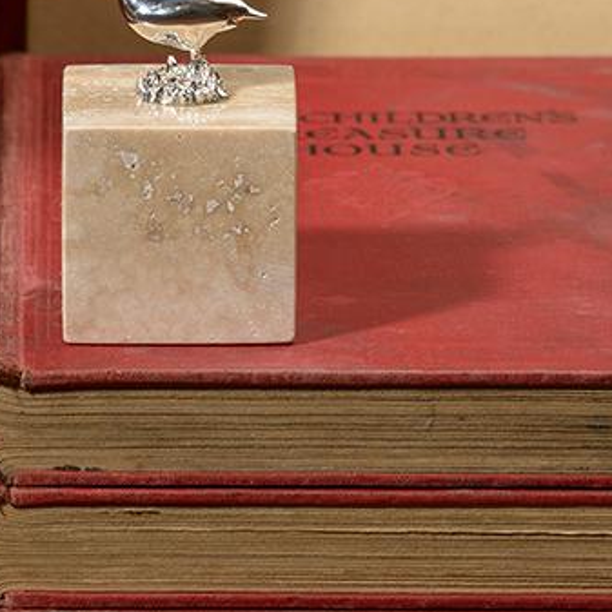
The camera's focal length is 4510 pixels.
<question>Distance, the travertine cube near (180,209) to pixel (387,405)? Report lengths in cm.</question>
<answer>around 5.9 cm</answer>
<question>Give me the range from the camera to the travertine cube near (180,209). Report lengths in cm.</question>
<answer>around 95.0 cm</answer>
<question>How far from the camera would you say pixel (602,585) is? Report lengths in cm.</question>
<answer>around 94.2 cm</answer>
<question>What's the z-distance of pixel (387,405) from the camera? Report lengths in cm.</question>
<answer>around 93.8 cm</answer>
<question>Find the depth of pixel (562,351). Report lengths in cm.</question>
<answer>around 94.7 cm</answer>
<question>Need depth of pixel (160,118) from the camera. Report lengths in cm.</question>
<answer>around 94.6 cm</answer>
